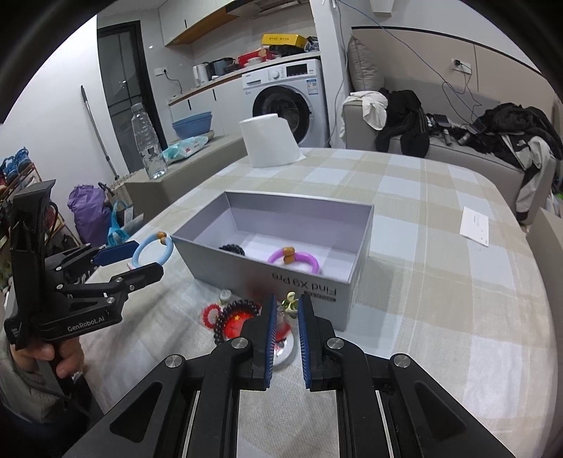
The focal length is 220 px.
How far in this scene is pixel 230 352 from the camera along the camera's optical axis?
0.229ft

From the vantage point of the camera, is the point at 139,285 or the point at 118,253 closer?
the point at 139,285

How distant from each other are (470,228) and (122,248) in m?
0.444

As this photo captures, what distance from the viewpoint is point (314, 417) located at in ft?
0.375

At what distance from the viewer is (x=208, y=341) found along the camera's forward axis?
0.571ft

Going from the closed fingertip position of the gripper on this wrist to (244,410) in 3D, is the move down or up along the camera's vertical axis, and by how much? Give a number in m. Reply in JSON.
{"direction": "down", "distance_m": 0.086}

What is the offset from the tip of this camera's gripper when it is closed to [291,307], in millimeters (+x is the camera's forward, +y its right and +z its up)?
(9, 1, -4)

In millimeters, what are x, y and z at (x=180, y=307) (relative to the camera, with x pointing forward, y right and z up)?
(207, -116, -68)

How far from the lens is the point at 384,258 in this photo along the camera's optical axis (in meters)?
0.219

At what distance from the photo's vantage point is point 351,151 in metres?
0.507

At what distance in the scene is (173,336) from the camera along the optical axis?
0.591 ft

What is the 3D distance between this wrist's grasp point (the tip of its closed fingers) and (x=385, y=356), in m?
0.091

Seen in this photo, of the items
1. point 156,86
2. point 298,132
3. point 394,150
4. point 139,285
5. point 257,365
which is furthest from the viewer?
point 156,86

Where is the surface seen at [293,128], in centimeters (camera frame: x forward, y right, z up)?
(134.0, 3.6, 79.6)

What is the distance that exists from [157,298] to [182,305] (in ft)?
0.141

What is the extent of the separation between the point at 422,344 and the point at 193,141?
72.9 centimetres

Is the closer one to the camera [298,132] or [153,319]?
[153,319]

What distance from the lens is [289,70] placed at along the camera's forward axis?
3.489 ft

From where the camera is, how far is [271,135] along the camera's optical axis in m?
0.451

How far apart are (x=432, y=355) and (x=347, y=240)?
0.465 ft

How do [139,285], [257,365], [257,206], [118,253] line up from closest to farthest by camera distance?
[257,365]
[139,285]
[118,253]
[257,206]

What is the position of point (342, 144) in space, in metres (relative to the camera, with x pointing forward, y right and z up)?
(1.282, 0.356, 0.652)

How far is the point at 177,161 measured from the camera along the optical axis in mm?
569

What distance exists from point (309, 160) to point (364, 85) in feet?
3.507

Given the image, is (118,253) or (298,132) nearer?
(118,253)

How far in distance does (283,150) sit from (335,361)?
48.3 cm

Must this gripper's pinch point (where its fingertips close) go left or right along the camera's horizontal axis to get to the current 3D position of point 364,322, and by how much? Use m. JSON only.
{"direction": "right", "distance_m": 0.064}
